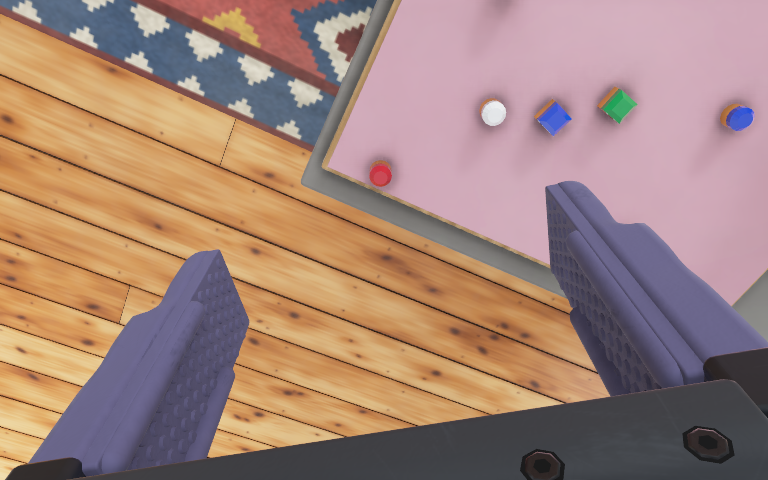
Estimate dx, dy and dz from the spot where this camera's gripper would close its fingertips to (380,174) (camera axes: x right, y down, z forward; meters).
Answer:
(-0.004, -0.054, 0.222)

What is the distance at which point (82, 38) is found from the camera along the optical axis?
44.15 inches

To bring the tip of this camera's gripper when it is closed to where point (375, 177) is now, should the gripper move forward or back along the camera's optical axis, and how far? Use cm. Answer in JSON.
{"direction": "forward", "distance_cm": 22.3}

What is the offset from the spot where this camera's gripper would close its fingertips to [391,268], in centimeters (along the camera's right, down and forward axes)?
(2.0, 7.3, 125.1)

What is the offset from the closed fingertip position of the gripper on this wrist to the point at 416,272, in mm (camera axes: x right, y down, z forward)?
(89, 84, 1257)

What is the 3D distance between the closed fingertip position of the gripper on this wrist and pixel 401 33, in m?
0.240

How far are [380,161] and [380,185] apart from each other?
0.018 meters

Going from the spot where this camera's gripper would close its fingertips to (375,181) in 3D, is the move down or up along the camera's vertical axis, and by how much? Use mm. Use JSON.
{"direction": "up", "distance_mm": 49}

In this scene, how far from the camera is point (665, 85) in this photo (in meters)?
0.361

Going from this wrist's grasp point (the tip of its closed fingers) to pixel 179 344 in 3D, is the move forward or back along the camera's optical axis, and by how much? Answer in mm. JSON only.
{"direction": "back", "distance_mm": 39}

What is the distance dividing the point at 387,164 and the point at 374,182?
0.68 inches

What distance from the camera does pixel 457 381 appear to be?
1.600 metres

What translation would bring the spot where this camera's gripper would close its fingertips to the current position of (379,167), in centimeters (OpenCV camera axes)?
(-0.4, -5.9, 22.2)

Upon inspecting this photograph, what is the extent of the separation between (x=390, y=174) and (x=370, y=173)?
15 mm

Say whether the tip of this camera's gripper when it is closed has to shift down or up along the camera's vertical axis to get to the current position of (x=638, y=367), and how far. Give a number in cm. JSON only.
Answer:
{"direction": "down", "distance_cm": 1.8}

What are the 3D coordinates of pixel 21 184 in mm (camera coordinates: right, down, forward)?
(-911, -139, 1284)

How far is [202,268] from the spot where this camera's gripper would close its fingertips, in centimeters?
5.3

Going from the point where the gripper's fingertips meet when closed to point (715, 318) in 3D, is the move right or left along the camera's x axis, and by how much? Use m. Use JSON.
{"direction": "right", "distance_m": 0.054}

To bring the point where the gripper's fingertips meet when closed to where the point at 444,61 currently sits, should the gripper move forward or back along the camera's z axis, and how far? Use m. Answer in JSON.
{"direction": "forward", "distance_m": 0.200}

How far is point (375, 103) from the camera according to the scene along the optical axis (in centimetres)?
36.7
